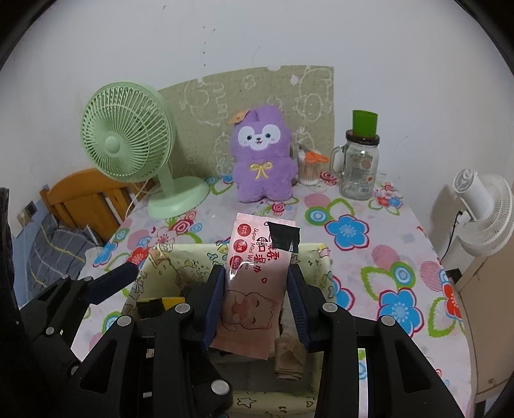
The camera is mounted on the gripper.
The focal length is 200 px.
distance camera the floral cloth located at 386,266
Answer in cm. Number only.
25.4
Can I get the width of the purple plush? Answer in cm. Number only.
11.8
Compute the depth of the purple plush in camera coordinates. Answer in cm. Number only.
38.7
